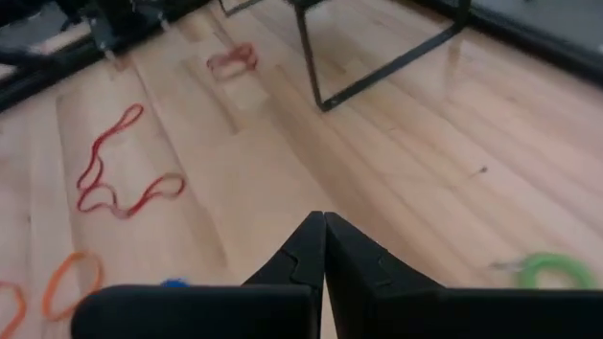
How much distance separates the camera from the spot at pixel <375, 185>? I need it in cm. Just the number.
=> 29
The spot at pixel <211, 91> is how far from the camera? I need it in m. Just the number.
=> 0.42
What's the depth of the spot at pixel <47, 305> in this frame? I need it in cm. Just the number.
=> 29
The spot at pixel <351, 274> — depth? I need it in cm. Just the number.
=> 7
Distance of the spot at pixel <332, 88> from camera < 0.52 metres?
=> Yes
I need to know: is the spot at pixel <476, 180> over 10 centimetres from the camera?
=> Yes
